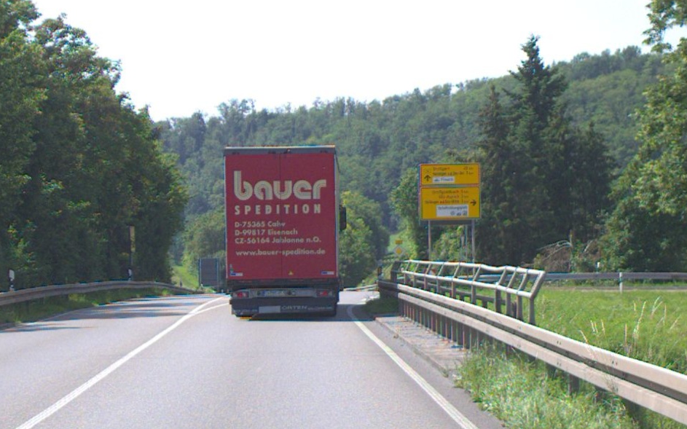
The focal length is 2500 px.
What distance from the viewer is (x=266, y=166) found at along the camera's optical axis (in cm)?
5631

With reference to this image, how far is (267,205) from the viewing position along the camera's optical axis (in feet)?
185

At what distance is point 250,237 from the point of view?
56029mm

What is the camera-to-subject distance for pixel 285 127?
185ft

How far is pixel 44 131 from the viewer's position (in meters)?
67.7

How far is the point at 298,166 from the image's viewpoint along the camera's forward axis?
5629 cm

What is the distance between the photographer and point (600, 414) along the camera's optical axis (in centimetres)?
2078

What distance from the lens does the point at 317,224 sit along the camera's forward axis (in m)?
56.3

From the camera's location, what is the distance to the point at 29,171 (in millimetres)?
72993

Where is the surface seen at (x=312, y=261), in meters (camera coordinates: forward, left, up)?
(56.34, 0.69, -1.07)
